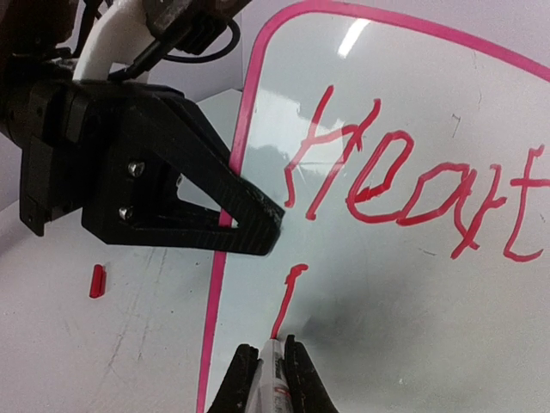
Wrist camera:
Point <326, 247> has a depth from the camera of 11.7 cm.
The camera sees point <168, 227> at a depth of 12.2 cm.
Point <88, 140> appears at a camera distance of 9.4 cm.
